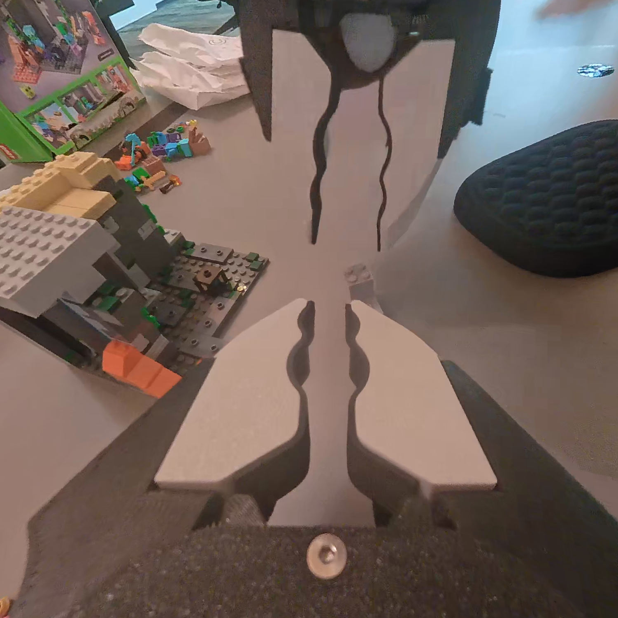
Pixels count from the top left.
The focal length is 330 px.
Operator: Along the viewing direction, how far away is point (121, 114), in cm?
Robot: 52.6 cm
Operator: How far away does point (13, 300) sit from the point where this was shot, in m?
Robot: 0.140 m
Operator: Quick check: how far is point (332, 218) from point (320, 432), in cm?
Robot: 18.6 cm
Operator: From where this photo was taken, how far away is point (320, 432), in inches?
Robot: 6.9 in
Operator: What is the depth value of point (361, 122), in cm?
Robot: 39.1 cm
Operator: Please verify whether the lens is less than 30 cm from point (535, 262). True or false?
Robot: True
